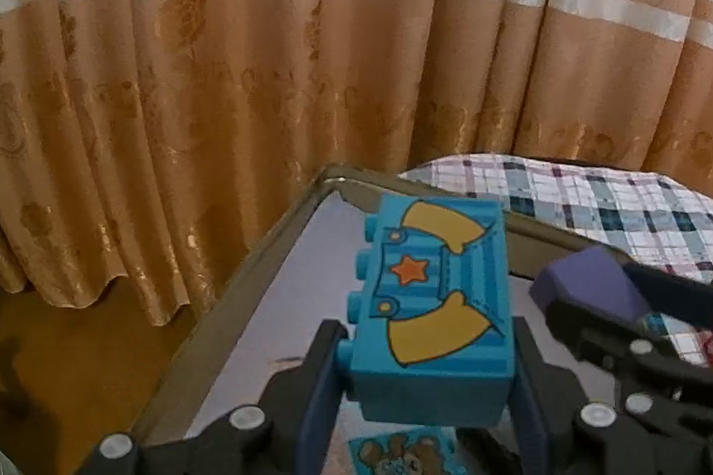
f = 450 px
**Which way, left or right in the camera's view, would the purple block at pixel x=589, y=280 move if kicked on the side turned away from the teal toy brick at pixel x=429, y=353?**
Left.

**If the image is turned a quarter turn clockwise, does the purple block at pixel x=589, y=280 end up higher or lower than the teal toy brick at pixel x=429, y=353?**
Lower.

